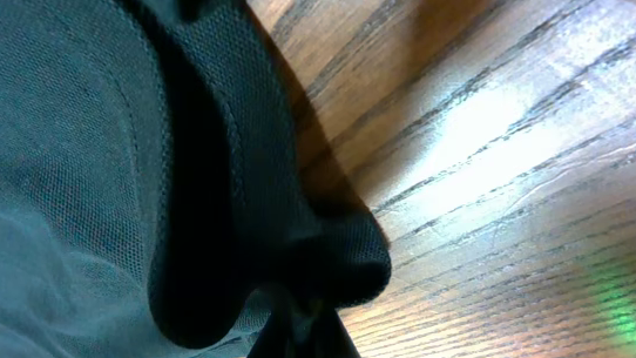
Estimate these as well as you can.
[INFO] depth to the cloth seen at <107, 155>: 8.8 centimeters
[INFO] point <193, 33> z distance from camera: 6.3 centimeters
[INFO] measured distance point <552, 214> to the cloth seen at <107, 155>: 10.0 centimeters
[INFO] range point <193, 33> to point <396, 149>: 4.3 centimeters
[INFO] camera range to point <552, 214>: 8.0 centimeters
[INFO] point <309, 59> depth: 6.7 centimeters
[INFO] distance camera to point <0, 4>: 6.8 centimeters
